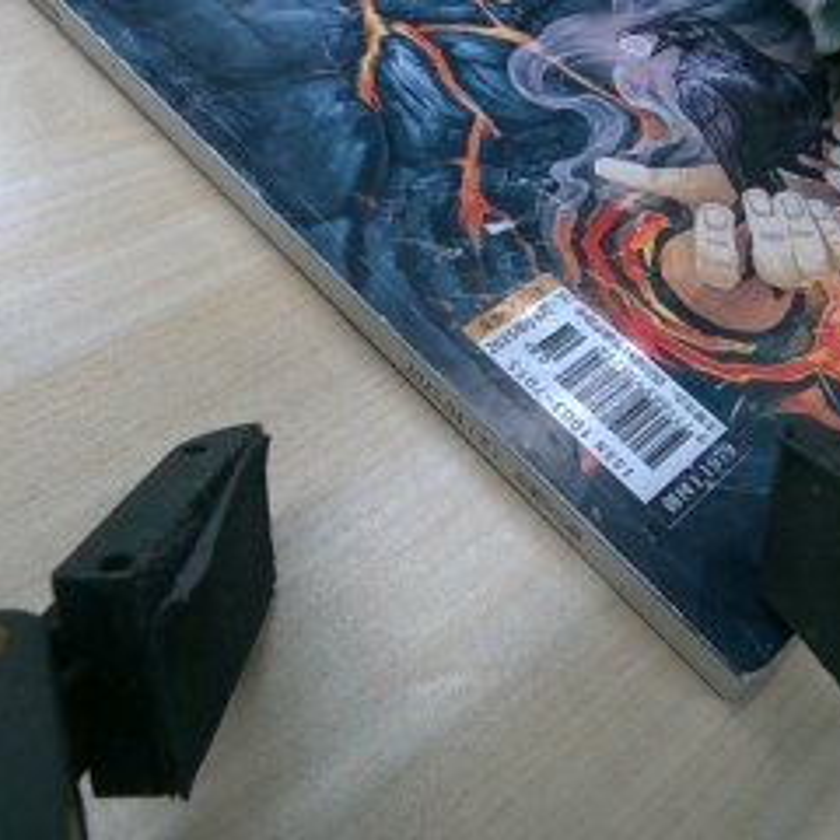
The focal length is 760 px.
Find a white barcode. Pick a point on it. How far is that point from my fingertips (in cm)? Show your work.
Where the fingertips would meet: pixel (523, 471), depth ≈ 11.4 cm
White barcode: pixel (610, 411), depth ≈ 11.6 cm
Ahead = object depth - fingertip depth = 11.6 - 11.4 = 0.2 cm
Right of the fingertips ≈ 1.3 cm
Down from the fingertips ≈ -0.9 cm
Total distance = √(ahead² + right² + down²) = √(0.2² + 1.3² + (-0.9)²) = 1.6 cm
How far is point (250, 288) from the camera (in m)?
0.13
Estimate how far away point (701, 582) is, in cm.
10.3
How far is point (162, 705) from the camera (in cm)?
6.3
